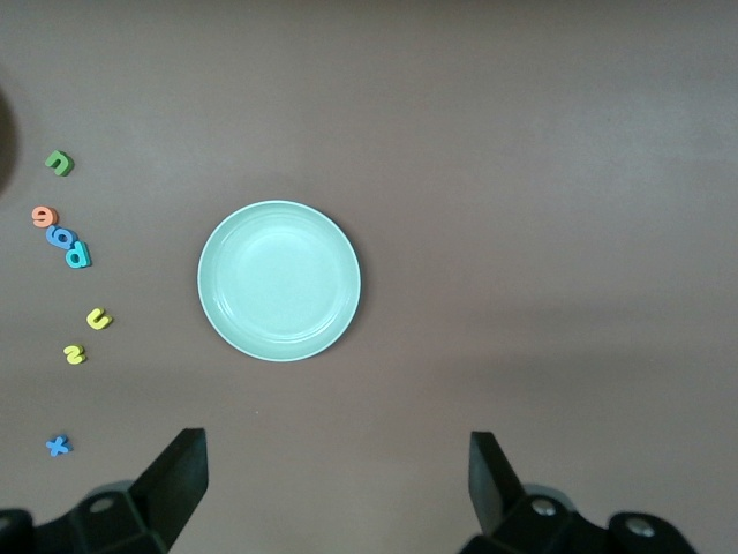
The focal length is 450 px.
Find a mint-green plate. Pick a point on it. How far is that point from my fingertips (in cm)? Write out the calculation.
Where the fingertips would meet: at (342, 441), depth ≈ 16.4 cm
Mint-green plate: at (278, 271), depth ≈ 56.2 cm
Ahead = object depth − fingertip depth = 56.2 − 16.4 = 39.8 cm
Right of the fingertips ≈ -10.7 cm
Down from the fingertips ≈ -6.9 cm
Distance = √(ahead² + right² + down²) = √(39.8² + (-10.7)² + (-6.9)²) = 41.8 cm
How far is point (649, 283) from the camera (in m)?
0.572
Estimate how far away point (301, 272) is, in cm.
56.2
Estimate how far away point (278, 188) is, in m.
0.553
